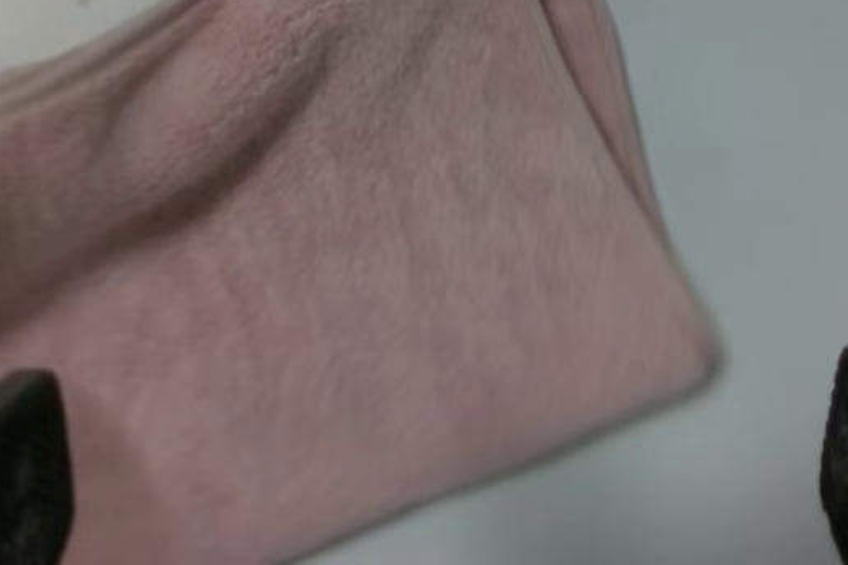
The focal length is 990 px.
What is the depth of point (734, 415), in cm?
33.8
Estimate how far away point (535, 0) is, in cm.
29.1
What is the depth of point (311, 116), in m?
0.29
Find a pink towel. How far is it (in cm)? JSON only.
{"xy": [319, 229], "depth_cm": 30.1}
